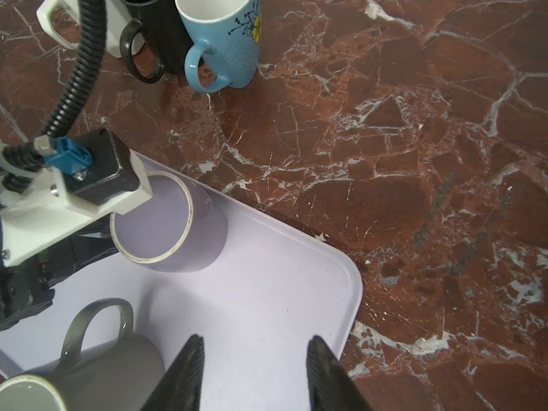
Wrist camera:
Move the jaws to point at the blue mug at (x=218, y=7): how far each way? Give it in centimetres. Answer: Left by 3.4 cm, then up by 14.8 cm
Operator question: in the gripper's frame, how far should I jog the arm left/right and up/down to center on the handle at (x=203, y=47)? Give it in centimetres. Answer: Left by 4.5 cm, then up by 10.7 cm
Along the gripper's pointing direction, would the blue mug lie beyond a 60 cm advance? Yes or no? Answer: No
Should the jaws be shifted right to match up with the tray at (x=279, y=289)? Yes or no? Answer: Yes
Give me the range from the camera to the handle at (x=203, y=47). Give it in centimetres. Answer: 25.0 cm
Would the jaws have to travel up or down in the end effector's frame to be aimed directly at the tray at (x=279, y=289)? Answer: Down
